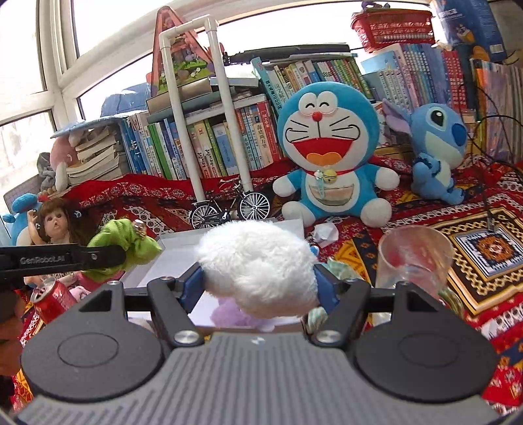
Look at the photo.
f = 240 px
Cropping steadily from the left border, which object starts losing pixels first: the blue cat plush or the toy bicycle?
=> the toy bicycle
Flicking between left and right images of a stereo camera here, which would appear to jump more: the blue cat plush or the white fluffy ball?
=> the white fluffy ball
Which of the two gets the larger horizontal pixel coordinate, the toy bicycle or the blue cat plush?
=> the blue cat plush
Suppose you tipped the photo onto its side so its top edge faced right. Which of the white fluffy ball or the blue cat plush would sit nearer the left edge?
=> the white fluffy ball
